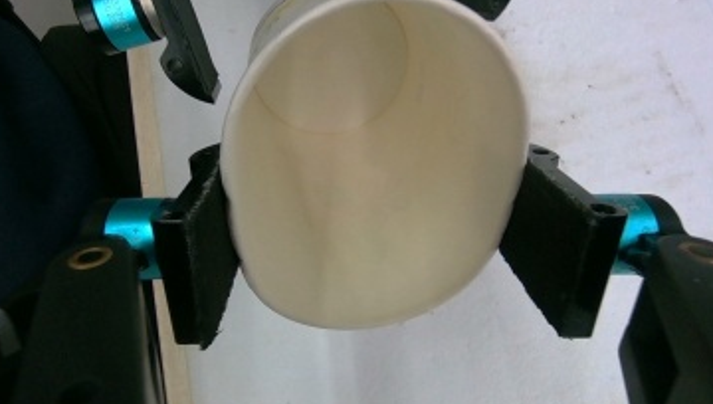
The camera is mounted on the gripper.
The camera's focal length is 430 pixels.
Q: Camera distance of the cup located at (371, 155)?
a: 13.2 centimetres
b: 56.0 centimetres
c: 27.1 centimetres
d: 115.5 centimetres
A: a
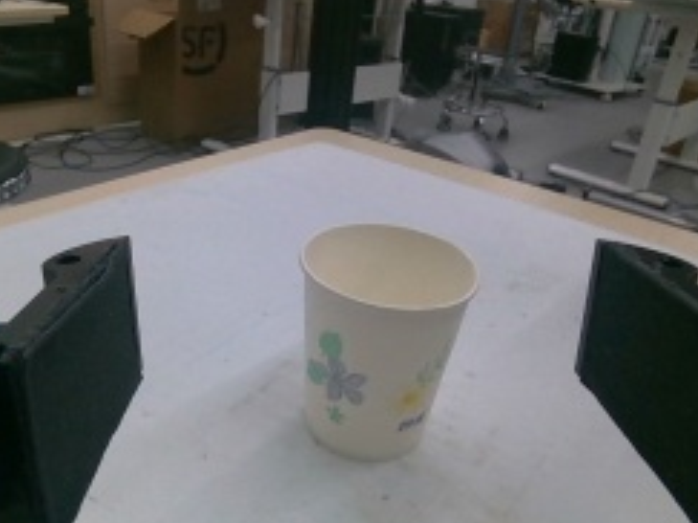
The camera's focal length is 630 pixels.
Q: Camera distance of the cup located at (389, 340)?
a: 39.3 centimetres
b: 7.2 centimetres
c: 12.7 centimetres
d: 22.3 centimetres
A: d
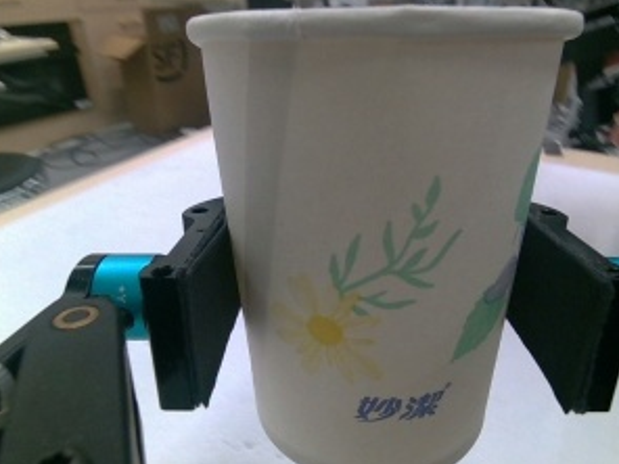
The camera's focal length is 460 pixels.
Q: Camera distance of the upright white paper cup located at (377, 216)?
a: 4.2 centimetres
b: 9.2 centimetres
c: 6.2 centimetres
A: c
